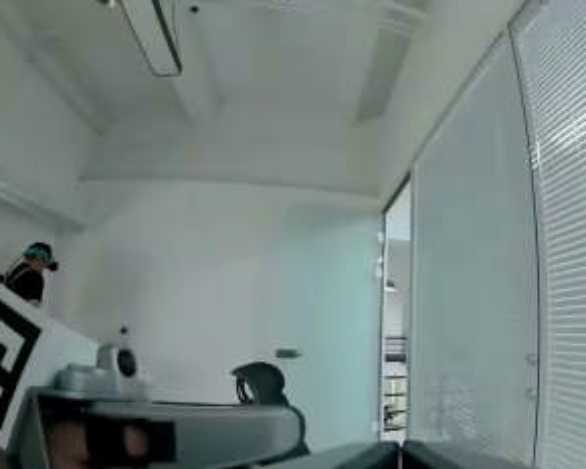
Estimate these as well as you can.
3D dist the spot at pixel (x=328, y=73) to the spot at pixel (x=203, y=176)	153 cm.
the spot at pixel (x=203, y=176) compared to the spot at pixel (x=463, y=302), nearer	The spot at pixel (x=463, y=302).
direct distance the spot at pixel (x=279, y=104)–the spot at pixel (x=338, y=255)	175 cm.
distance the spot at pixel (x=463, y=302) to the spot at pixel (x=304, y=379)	187 cm.
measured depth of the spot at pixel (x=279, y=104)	331 cm.
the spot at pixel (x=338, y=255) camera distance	283 cm.
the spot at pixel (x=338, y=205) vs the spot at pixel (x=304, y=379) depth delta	45 cm.
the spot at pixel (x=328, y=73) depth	281 cm.
